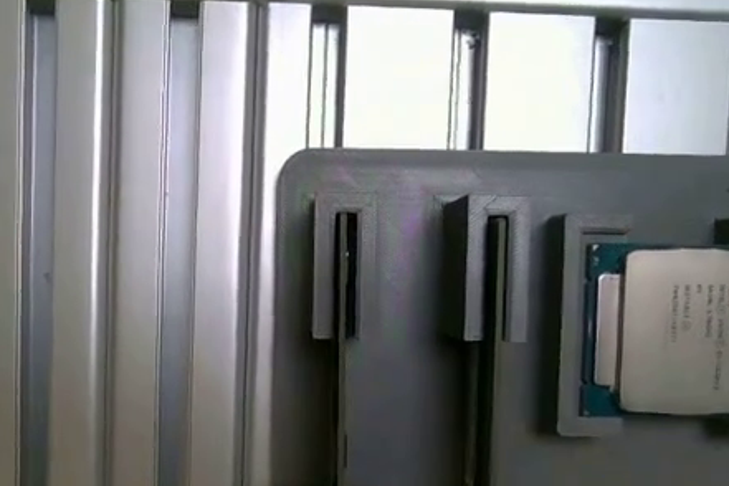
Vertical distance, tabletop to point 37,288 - 0 in.
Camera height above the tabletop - 7 in.
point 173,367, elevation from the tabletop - 0 in.
